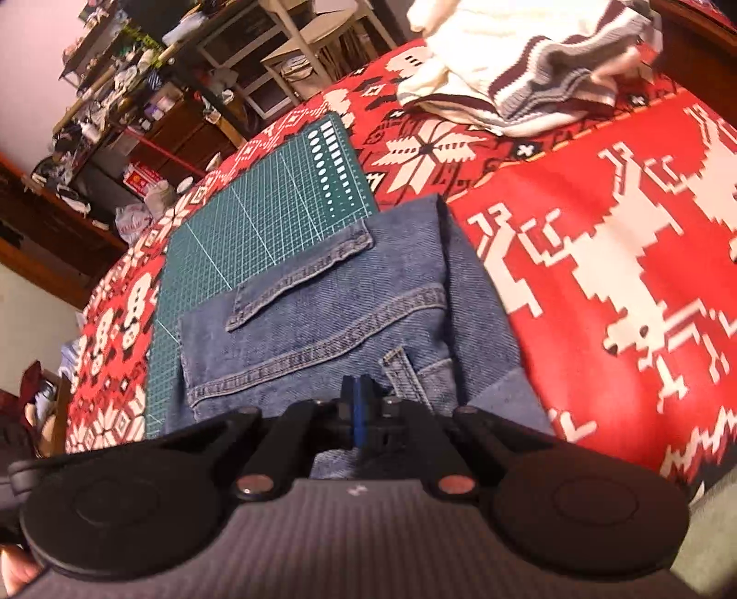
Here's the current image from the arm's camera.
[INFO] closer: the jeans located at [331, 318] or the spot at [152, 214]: jeans located at [331, 318]
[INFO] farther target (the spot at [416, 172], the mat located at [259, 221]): mat located at [259, 221]
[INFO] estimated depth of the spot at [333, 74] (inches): 58.9
